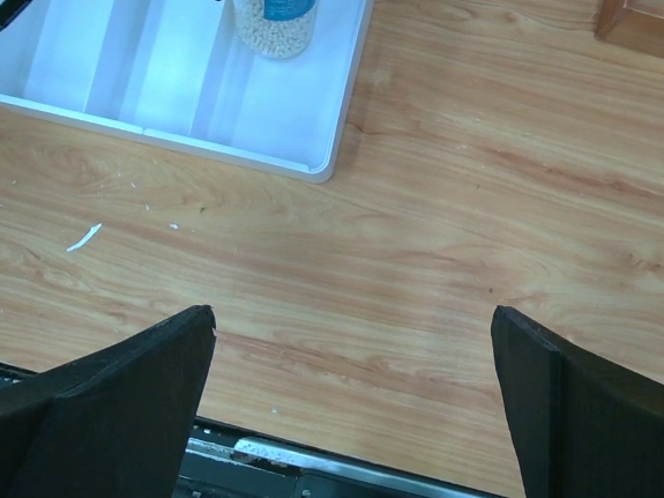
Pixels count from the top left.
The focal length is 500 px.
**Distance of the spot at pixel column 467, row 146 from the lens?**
39cm

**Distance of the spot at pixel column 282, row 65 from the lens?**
40cm

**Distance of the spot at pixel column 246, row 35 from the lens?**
38cm

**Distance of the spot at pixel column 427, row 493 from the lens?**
37cm

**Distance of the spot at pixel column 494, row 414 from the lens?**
37cm

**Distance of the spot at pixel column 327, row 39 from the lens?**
40cm

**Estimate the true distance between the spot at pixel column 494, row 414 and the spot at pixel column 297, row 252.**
20cm

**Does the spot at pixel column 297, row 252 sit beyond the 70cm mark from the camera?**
no

